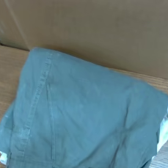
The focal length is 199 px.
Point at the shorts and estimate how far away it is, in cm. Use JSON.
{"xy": [81, 129], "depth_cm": 34.6}
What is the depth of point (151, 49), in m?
0.388
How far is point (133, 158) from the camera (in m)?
0.312
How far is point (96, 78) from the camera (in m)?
0.362
